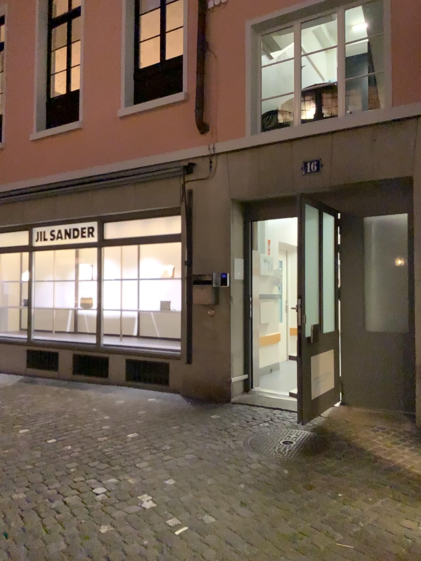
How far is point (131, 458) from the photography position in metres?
3.71

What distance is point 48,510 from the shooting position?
9.47 feet

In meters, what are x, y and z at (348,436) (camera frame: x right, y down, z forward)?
(1.24, 1.44, 4.16)

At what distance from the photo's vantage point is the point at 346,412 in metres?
4.94

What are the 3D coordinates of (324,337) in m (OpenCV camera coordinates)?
(1.12, 0.62, 4.58)

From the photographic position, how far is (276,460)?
3.62 m

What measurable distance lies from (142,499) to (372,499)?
1.45m

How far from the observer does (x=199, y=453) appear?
12.4 ft

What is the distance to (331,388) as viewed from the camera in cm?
484

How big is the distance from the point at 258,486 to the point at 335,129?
358 centimetres

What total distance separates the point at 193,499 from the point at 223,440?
1.11 meters

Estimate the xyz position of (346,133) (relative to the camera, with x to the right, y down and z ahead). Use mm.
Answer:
(1423, -1464, 4871)

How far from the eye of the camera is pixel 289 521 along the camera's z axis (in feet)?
8.84

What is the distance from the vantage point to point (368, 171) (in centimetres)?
470

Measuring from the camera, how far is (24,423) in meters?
4.71
